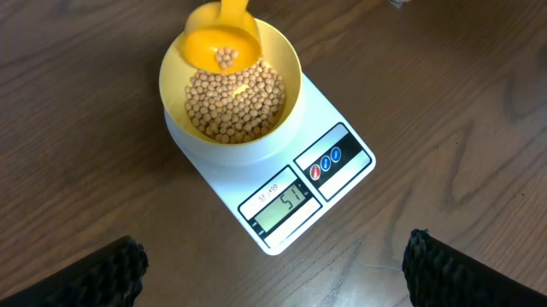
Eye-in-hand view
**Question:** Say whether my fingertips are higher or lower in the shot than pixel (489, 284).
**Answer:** higher

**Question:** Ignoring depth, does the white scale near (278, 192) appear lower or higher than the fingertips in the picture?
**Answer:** higher

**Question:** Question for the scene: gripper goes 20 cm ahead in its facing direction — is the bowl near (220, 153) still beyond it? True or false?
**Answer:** false

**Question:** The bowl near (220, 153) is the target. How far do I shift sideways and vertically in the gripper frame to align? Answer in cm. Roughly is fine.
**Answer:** 5 cm left / 3 cm down

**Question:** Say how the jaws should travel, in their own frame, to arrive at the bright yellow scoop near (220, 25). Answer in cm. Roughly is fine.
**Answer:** 4 cm left / 7 cm up / 18 cm forward

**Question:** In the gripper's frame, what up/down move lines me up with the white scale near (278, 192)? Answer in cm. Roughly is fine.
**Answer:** 8 cm down

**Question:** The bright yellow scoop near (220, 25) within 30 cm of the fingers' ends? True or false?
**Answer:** true

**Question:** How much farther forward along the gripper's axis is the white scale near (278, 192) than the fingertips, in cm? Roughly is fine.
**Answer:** 16 cm

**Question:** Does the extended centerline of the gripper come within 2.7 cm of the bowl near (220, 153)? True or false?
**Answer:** false

